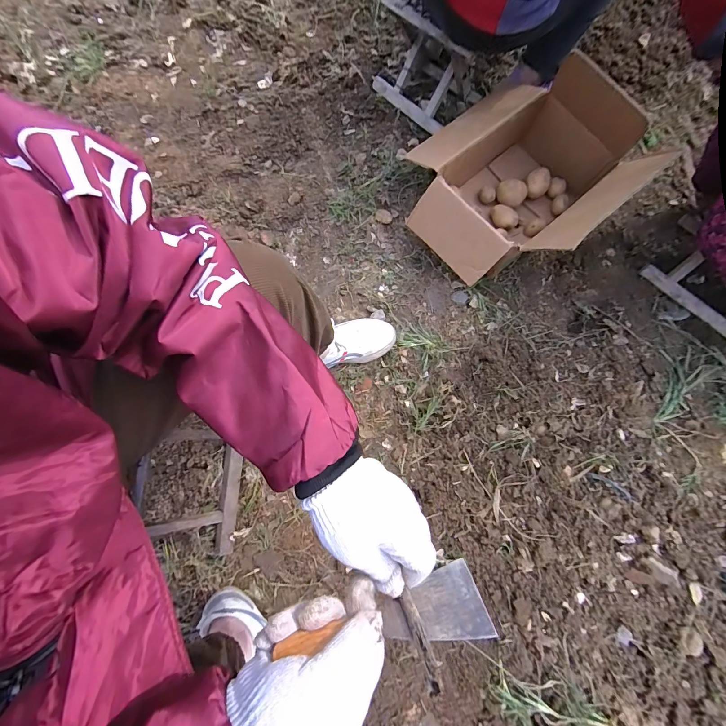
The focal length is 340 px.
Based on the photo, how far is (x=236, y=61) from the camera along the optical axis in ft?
3.26

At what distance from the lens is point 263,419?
0.864ft

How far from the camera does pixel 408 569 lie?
27.5 cm

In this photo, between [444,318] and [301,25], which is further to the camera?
[301,25]

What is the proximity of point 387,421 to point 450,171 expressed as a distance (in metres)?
0.59

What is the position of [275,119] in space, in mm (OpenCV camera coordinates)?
(-246, -681, 952)

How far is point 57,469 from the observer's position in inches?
7.96

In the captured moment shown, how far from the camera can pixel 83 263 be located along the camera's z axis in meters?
0.20

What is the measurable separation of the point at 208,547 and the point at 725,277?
1364 millimetres

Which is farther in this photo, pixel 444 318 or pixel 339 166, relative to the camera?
pixel 339 166

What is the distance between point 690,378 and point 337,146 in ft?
3.47

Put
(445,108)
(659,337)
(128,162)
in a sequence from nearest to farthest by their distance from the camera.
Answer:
(128,162) < (659,337) < (445,108)

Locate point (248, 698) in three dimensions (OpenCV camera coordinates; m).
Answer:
(-0.081, 0.236, 0.239)

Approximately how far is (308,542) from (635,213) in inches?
46.09

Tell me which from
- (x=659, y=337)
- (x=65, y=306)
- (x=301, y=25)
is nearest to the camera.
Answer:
(x=65, y=306)

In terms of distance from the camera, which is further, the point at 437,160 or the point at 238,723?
the point at 437,160

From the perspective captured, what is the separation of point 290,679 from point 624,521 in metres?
0.77

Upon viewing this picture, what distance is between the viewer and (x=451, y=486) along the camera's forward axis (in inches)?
28.71

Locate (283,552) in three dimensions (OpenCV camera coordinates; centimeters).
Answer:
(-16.4, 39.3, 70.4)

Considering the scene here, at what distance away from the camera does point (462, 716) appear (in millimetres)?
631

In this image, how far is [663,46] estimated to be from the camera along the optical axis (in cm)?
103.0

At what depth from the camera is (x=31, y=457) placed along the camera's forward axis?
19.0 cm

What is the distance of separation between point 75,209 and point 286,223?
0.75 metres
